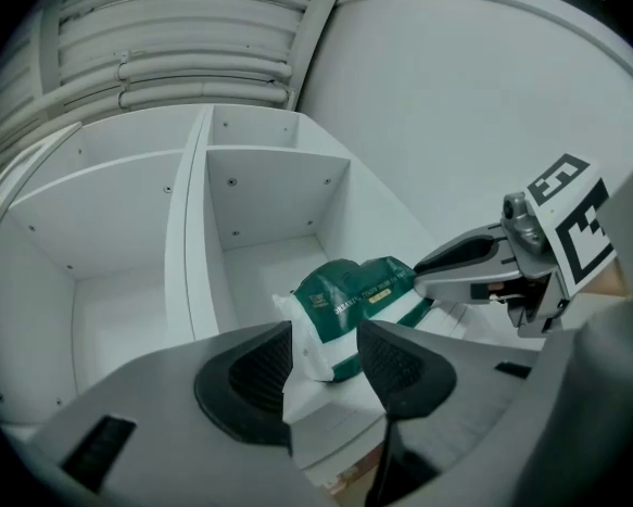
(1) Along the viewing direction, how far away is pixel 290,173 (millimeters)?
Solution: Approximately 263 millimeters.
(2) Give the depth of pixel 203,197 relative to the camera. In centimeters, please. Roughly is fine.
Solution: Roughly 13 centimeters from the viewpoint.
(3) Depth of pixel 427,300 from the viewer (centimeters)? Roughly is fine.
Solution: I'd estimate 15 centimeters.
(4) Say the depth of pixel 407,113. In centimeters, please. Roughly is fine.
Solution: 42 centimeters, roughly.
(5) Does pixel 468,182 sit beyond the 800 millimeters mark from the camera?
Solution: No
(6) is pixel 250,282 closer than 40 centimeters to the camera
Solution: Yes
